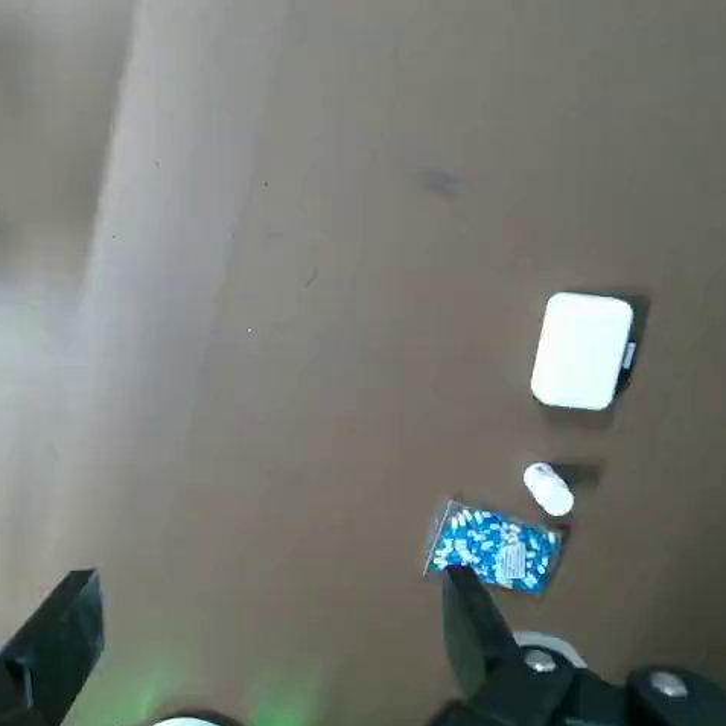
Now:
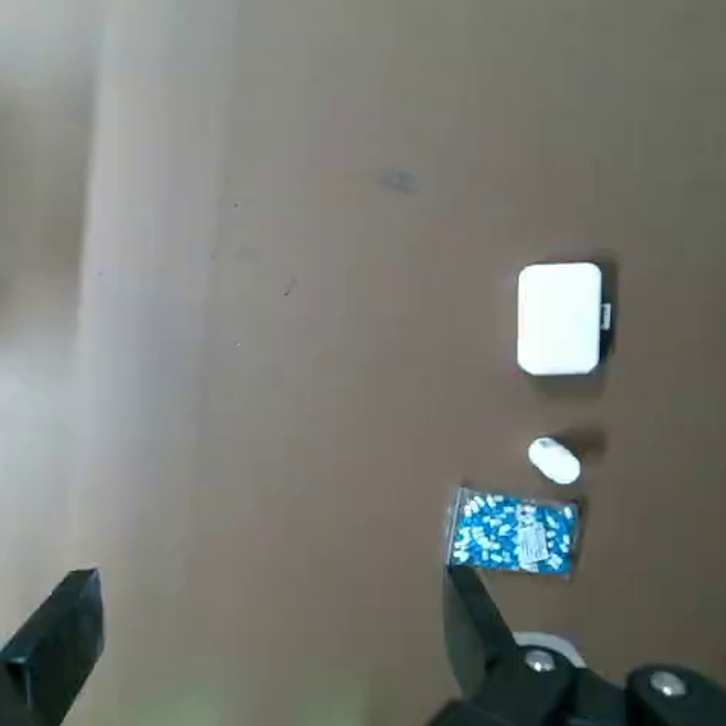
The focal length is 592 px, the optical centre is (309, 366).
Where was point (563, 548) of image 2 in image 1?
[540, 569]
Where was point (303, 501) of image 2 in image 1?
[293, 491]
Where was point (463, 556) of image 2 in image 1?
[442, 563]
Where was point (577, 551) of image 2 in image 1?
[552, 574]
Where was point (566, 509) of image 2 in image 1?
[551, 533]
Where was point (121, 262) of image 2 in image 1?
[136, 227]
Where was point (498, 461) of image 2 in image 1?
[493, 481]
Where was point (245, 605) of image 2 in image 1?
[222, 580]
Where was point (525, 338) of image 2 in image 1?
[542, 365]
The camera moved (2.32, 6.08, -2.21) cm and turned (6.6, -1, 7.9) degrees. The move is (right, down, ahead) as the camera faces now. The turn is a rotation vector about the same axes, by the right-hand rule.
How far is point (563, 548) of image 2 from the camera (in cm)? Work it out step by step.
In image 1: (540, 569)
Lens distortion: small
Without the rotation = (540, 569) rotated by (-6.6, 1, -7.9) degrees = (595, 613)
Shift in y = 613 - 548 = 65 px
Pixels from centre = 613 - 366 = 247 px
Depth = (focal length * move down - pixels from centre * move ahead) / shift = (592 * 6.08 - 247 * (-2.21)) / 65 = (3599.36 - (-545.87)) / 65 = 4145.23 / 65 = 63.8 cm
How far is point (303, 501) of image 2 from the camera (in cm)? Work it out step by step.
In image 1: (293, 491)
Lens distortion: small
Without the rotation = (293, 491) rotated by (-6.6, 1, -7.9) degrees = (326, 564)
Shift in y = 564 - 501 = 63 px
Pixels from centre = 564 - 366 = 198 px
Depth = (focal length * move down - pixels from centre * move ahead) / shift = (592 * 6.08 - 198 * (-2.21)) / 63 = (3599.36 - (-437.58)) / 63 = 4036.94 / 63 = 64.1 cm
